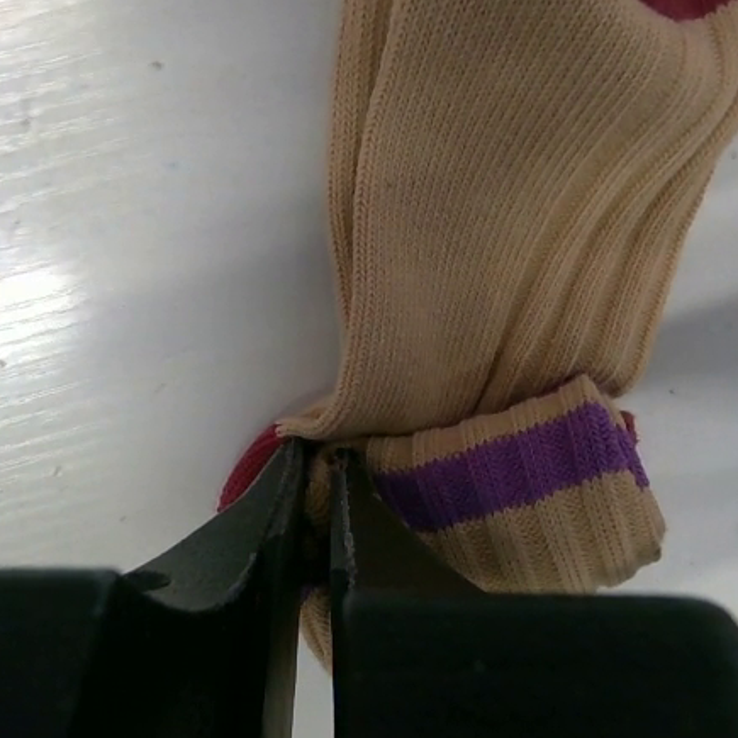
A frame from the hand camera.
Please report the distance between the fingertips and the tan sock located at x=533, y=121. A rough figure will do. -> Around 3in, I'd say.
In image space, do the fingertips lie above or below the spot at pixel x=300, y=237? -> The fingertips appear below the spot at pixel x=300, y=237 in the picture.
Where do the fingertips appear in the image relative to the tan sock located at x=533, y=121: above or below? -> In the image, the fingertips are below the tan sock located at x=533, y=121.
